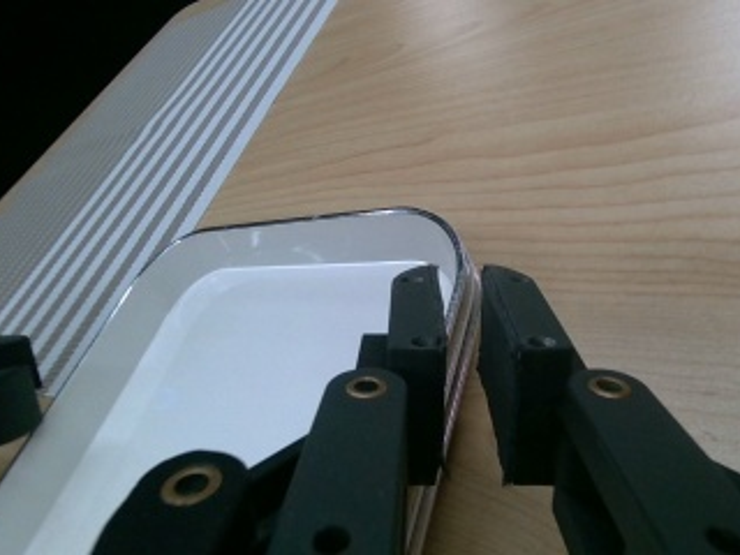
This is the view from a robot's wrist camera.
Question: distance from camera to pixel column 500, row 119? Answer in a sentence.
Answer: Pixel column 500, row 119 appears at a camera distance of 0.214 m.

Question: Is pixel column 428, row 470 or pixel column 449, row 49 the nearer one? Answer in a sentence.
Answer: Of pixel column 428, row 470 and pixel column 449, row 49, the camera is closer to pixel column 428, row 470.

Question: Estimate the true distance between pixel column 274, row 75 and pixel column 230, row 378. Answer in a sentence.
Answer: The distance of pixel column 274, row 75 from pixel column 230, row 378 is about 0.256 m.

